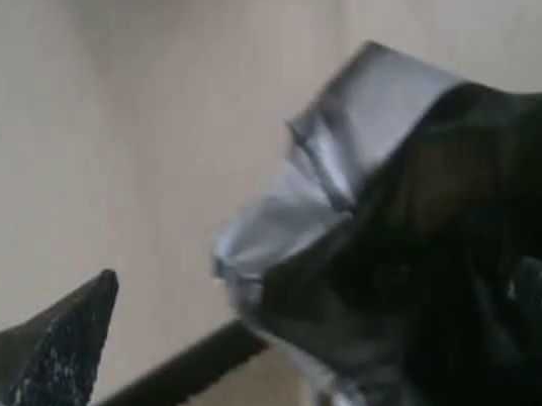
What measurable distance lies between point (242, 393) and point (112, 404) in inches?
6.20

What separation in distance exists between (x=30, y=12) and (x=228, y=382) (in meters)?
0.39

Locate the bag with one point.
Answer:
[419, 273]

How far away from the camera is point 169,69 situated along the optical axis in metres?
0.48

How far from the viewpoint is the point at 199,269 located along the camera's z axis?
0.58 metres

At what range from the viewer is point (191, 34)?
1.580 ft

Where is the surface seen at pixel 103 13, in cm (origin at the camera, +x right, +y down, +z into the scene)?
(-14.7, -12.5, 44.0)

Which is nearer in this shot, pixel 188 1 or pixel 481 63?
pixel 188 1

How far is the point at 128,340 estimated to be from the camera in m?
0.57

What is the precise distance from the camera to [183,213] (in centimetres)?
54.8

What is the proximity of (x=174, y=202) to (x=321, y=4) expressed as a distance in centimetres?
22.1

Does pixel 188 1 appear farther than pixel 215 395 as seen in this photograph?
No

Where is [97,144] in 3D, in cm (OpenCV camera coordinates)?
(-16.9, -4.2, 48.4)

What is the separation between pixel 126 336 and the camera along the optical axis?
0.57m

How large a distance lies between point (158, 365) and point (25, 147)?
254 millimetres

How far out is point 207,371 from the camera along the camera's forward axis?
62.4cm

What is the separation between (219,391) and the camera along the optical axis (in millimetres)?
617

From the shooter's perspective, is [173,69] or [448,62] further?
[448,62]
